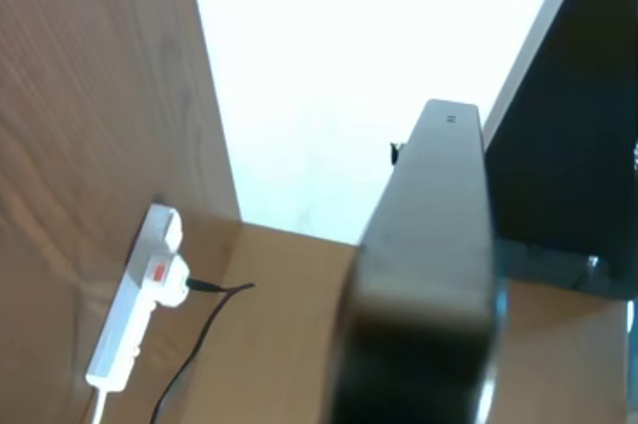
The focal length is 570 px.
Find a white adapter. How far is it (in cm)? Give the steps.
Position in the image: (155, 277)
Edges: (113, 392), (179, 219)
Size in the image = sqrt((179 - 113)^2 + (392 - 219)^2) = 185 px
True size: about 20.0 cm
Distance from the camera = focal length * true size / size in the image = 570 * 20.0 / 185 = 61.6 cm
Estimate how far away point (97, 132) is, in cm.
46.5
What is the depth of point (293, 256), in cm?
110.2
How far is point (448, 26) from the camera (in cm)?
58.4
